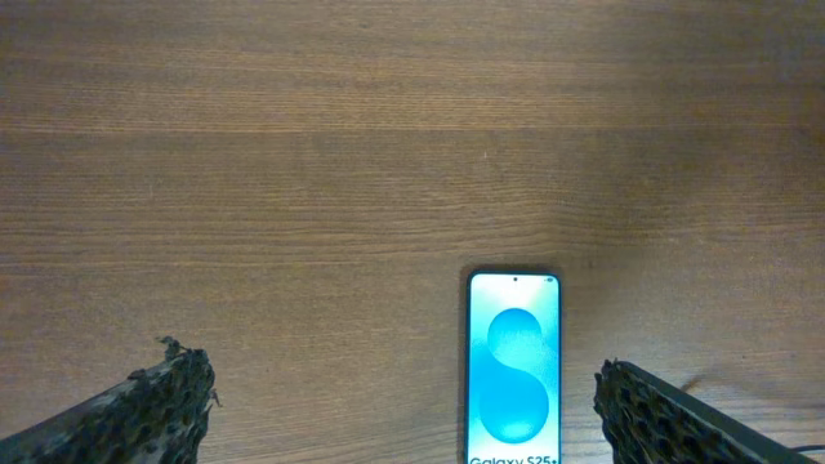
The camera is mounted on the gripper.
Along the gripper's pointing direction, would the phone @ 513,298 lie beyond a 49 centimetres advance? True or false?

False

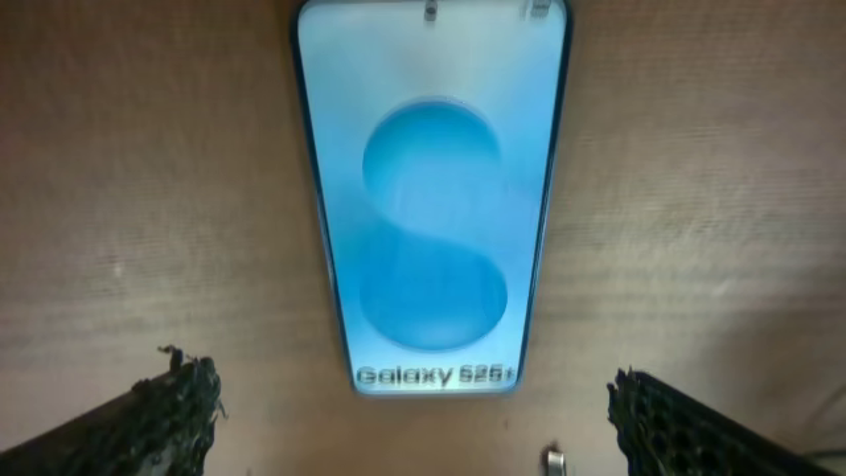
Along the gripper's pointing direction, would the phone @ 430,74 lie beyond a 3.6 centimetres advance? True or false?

True

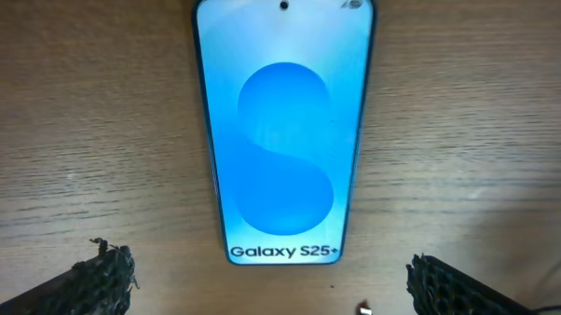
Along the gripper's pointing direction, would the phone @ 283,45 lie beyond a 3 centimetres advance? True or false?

True

